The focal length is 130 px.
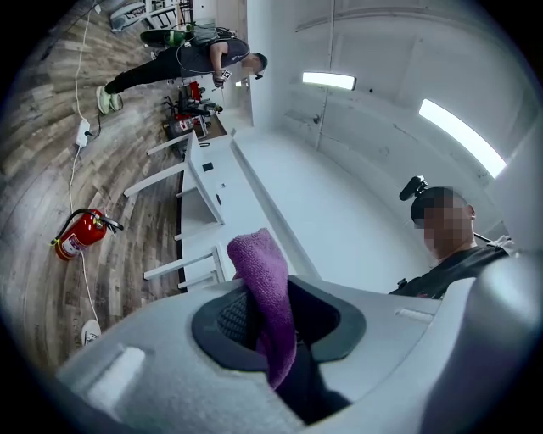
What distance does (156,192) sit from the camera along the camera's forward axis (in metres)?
1.352

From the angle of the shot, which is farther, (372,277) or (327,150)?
(327,150)

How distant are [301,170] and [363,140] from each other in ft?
4.031

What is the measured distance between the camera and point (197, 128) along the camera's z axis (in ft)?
12.484

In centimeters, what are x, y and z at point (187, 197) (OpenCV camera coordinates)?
(-149.1, -28.3, 198.2)

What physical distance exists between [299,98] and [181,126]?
9.406 ft

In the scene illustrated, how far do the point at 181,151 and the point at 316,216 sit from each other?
297.5cm

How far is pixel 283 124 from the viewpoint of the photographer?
3.378 m

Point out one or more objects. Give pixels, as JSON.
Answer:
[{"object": "cloth", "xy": [260, 275]}, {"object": "extinguisher", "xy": [78, 236]}]

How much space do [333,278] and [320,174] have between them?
1661mm

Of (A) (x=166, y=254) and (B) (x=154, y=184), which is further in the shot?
(B) (x=154, y=184)

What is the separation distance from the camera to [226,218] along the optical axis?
1726 millimetres

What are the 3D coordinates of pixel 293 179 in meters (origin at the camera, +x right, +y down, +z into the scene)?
(0.324, -0.563, 2.010)

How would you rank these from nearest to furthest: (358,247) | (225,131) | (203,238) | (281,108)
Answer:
(358,247) < (203,238) < (281,108) < (225,131)

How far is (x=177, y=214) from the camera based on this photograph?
1.770 meters

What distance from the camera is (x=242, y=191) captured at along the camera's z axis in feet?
6.728

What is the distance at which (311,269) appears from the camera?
4.170ft

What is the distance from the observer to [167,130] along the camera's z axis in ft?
6.282
